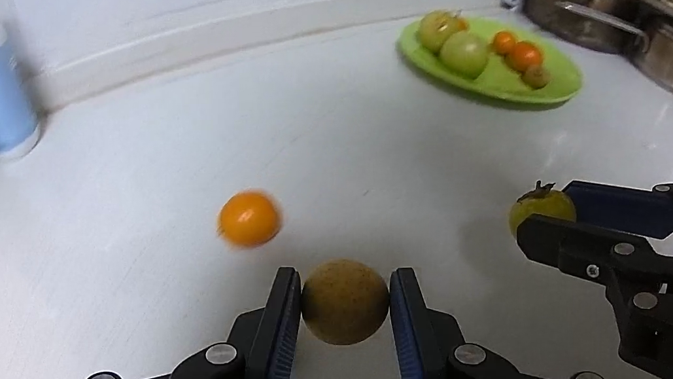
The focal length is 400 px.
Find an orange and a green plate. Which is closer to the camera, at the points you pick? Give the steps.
Orange: at (249, 221), depth ≈ 22.6 cm
Green plate: at (565, 85), depth ≈ 39.5 cm
Comparison: 22.6 < 39.5
Closer to the camera: orange
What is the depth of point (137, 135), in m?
0.325
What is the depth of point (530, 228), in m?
0.139
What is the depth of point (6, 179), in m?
0.277
